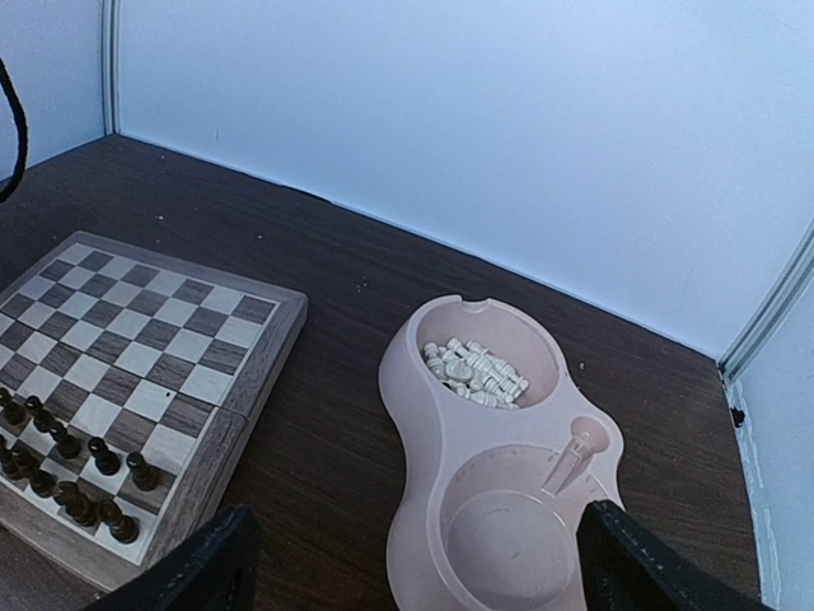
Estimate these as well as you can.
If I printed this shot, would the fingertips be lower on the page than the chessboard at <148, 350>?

Yes.

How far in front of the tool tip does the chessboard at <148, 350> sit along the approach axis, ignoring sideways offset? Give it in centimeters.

The chessboard at <148, 350>: 18.4 centimeters.

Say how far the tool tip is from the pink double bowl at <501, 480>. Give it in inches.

I estimate 8.1 inches.

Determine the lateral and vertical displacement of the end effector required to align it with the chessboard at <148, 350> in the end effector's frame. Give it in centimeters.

It's 20.5 centimeters left and 6.1 centimeters down in the gripper's frame.

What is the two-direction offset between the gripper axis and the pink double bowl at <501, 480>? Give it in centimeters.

Shift 5.9 centimeters right and 13.6 centimeters down.

